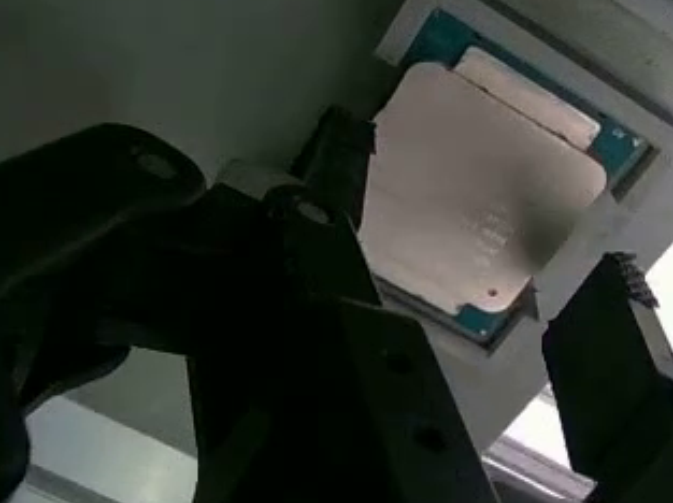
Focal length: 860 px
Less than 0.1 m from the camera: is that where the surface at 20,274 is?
Yep.
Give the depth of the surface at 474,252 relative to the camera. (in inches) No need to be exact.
Around 6 in.
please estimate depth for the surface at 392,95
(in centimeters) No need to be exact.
Around 15 cm.
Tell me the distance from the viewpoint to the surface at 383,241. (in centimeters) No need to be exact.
Around 16 cm.
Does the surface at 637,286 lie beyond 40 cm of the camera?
Nope.
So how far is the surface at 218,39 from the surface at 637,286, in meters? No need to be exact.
Around 0.09 m.
